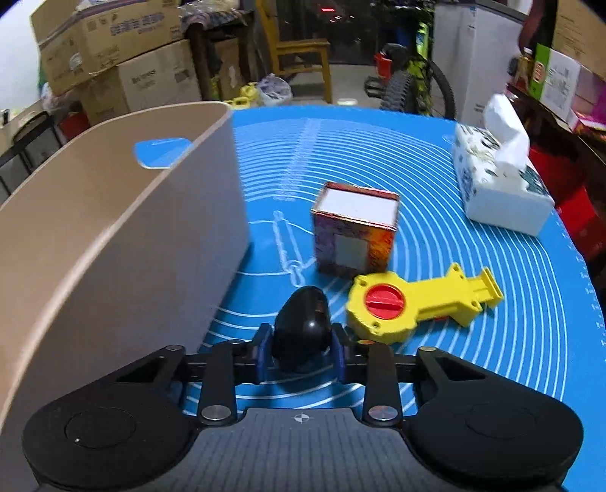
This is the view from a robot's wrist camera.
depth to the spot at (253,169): 32.0 cm
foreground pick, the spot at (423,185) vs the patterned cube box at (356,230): The patterned cube box at (356,230)
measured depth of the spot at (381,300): 16.7 cm
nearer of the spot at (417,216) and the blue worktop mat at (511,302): The blue worktop mat at (511,302)
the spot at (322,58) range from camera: 141.3 cm
